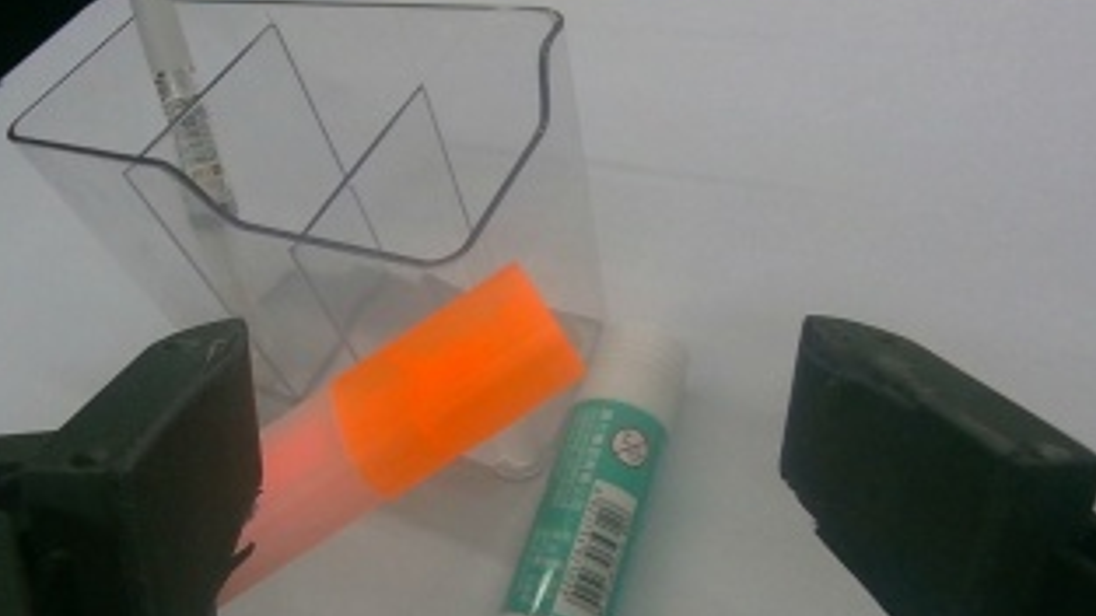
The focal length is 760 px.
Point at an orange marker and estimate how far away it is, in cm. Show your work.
Pixel: (481, 362)
Edges: (337, 379), (407, 488)
Apparent size = sqrt((407 - 337)^2 + (488 - 379)^2) = 130 px
Real size ≈ 2.2 cm
Depth = focal length * real size / apparent size = 760 * 2.2 / 130 = 12.9 cm
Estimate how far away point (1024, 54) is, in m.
0.261
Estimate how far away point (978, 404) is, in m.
0.076
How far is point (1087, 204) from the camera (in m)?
0.218
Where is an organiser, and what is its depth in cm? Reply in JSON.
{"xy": [439, 103], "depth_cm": 19.1}
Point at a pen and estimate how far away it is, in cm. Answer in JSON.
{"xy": [166, 54], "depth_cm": 20.5}
